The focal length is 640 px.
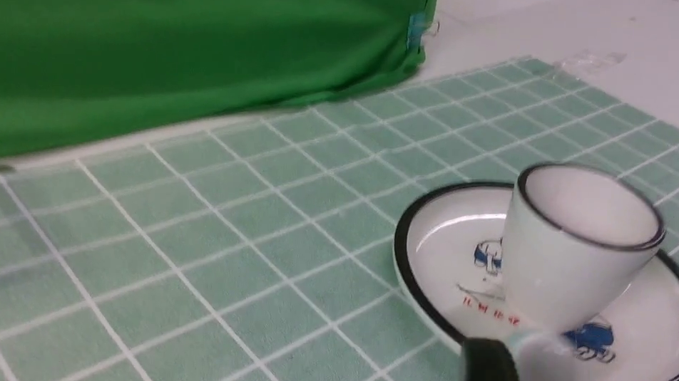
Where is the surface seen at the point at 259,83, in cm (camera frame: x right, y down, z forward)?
(-6.4, -8.5, 52.5)

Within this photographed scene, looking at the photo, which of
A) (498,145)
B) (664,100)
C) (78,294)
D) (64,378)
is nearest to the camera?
(64,378)

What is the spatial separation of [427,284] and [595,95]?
1.384ft

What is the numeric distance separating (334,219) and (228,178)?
79 millimetres

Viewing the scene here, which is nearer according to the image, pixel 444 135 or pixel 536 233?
pixel 536 233

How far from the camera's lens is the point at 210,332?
32.9 centimetres

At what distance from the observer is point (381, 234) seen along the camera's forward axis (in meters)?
0.420

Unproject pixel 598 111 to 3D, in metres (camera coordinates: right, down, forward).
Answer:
(0.264, -0.081, 0.651)

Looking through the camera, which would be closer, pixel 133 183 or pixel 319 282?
pixel 319 282

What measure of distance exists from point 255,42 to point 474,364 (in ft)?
1.409

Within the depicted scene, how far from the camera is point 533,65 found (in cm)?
72.8

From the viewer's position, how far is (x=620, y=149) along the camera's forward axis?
58.7 cm

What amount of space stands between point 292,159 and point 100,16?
0.154m

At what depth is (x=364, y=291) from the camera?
0.372 meters

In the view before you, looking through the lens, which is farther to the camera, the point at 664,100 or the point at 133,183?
the point at 664,100

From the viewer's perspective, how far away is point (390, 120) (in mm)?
556

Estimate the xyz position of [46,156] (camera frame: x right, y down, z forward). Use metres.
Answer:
(-0.188, -0.022, 0.428)

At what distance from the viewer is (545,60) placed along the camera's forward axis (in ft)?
2.464

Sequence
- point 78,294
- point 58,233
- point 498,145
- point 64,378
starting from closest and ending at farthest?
point 64,378, point 78,294, point 58,233, point 498,145

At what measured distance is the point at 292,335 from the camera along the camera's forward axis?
1.101 feet

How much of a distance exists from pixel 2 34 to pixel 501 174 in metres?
0.352

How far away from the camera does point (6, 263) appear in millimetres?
343

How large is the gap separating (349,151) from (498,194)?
0.122 metres
